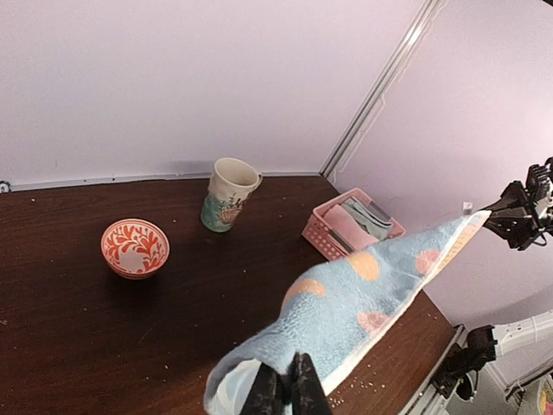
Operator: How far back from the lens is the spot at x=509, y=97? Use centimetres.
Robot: Somewhere near 59.6 cm.
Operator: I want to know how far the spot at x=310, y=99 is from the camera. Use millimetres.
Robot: Roughly 783 mm.
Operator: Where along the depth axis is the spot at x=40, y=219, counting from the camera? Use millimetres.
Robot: 412 mm, roughly.
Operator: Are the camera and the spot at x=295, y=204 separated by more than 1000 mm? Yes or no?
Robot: no
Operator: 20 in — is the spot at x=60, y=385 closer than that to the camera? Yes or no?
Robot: yes
